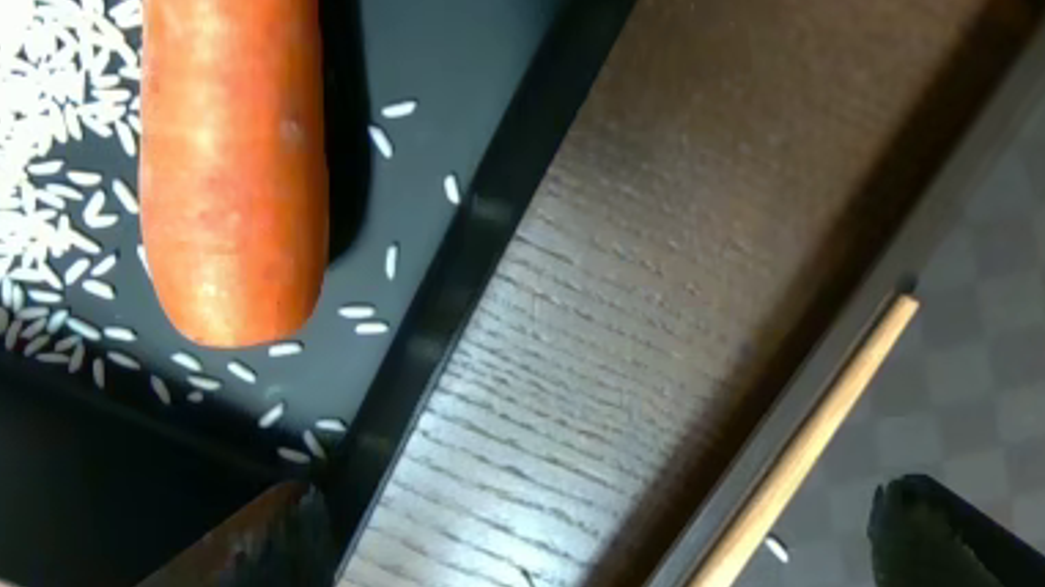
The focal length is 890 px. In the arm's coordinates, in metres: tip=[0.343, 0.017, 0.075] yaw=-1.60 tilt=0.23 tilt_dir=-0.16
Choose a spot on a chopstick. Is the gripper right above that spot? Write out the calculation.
Chopstick: at (728, 555)
Going straight down, the gripper lands at: (587, 283)
Error right in the image: about 0.030 m
Error up in the image: about -0.059 m
Image right, in the arm's axes = (cos(yaw), sin(yaw)) = (cos(-1.60), sin(-1.60)) = (-0.029, -1.000)
Image up, in the arm's axes = (-sin(yaw), cos(yaw)) = (1.000, -0.029)
Move = error right * image right + error up * image up = 0.030 * (-0.029, -1.000) + (-0.059) * (1.000, -0.029) = (-0.060, -0.028) m
Target = tip + move = (0.343, 0.017) + (-0.060, -0.028) = (0.283, -0.011) m
Length of the move = sqrt((-0.060)^2 + (-0.028)^2) = 0.066 m
Lined up (within 0.02 m)? 0.066 >= 0.02, so no
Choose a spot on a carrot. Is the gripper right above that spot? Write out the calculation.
Carrot: at (234, 218)
Going straight down, the gripper lands at: (587, 283)
Error right in the image: about -0.058 m
Error up in the image: about 0.020 m
Image right, in the arm's axes = (cos(yaw), sin(yaw)) = (cos(-1.60), sin(-1.60)) = (-0.029, -1.000)
Image up, in the arm's axes = (-sin(yaw), cos(yaw)) = (1.000, -0.029)
Move = error right * image right + error up * image up = -0.058 * (-0.029, -1.000) + 0.020 * (1.000, -0.029) = (0.022, 0.057) m
Target = tip + move = (0.343, 0.017) + (0.022, 0.057) = (0.365, 0.074) m
Length of the move = sqrt(0.022^2 + 0.057^2) = 0.061 m
Lined up (within 0.02 m)? 0.061 >= 0.02, so no
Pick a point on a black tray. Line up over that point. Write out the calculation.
Black tray: at (53, 478)
Going straight down, the gripper lands at: (587, 283)
Error right in the image: about -0.099 m
Error up in the image: about -0.032 m
Image right, in the arm's axes = (cos(yaw), sin(yaw)) = (cos(-1.60), sin(-1.60)) = (-0.029, -1.000)
Image up, in the arm's axes = (-sin(yaw), cos(yaw)) = (1.000, -0.029)
Move = error right * image right + error up * image up = -0.099 * (-0.029, -1.000) + (-0.032) * (1.000, -0.029) = (-0.029, 0.100) m
Target = tip + move = (0.343, 0.017) + (-0.029, 0.100) = (0.314, 0.117) m
Length of the move = sqrt((-0.029)^2 + 0.100^2) = 0.104 m
Already lined up (within 0.02 m)? 0.104 >= 0.02, so no
